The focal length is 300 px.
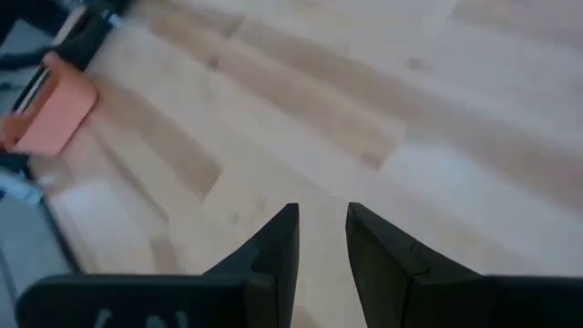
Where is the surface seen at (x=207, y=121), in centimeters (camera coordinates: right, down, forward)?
(-11.0, -5.5, 36.7)

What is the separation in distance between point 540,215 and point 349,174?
0.465 feet

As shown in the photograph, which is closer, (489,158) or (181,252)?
(489,158)

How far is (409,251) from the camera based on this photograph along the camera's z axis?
0.221ft

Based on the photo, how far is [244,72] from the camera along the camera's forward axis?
1.184 feet

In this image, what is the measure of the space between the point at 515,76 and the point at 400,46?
0.325ft

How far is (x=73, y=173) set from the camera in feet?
1.539

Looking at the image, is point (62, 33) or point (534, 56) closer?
point (534, 56)

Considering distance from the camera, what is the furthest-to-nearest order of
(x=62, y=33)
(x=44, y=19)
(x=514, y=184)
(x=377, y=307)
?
(x=44, y=19)
(x=62, y=33)
(x=514, y=184)
(x=377, y=307)

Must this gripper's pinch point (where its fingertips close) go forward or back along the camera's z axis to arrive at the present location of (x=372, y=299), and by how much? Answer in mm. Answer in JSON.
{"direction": "back", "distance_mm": 30}

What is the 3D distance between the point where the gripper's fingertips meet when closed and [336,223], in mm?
160

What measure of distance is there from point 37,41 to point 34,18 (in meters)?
0.059

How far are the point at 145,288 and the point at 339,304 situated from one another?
0.789ft

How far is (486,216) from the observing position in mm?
216

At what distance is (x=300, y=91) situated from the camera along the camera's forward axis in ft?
1.044

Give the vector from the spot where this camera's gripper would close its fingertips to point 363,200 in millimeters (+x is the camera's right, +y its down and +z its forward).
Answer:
(50, 12, 149)

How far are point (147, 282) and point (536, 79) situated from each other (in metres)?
0.290

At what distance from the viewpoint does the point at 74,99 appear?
1.509 feet

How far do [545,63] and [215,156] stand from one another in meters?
0.320

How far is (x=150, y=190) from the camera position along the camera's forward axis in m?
0.380

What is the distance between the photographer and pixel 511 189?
21.4 centimetres

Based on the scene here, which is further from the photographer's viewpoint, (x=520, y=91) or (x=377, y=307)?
(x=520, y=91)

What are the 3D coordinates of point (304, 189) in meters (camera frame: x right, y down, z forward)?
(0.009, 0.023, 0.285)

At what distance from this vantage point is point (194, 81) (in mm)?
397

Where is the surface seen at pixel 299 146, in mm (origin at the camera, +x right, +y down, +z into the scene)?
(4, -20, 301)

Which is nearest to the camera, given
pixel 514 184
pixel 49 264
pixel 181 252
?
pixel 514 184

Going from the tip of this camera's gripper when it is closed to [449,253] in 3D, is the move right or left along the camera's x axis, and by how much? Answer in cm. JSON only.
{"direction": "right", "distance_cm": 10.6}
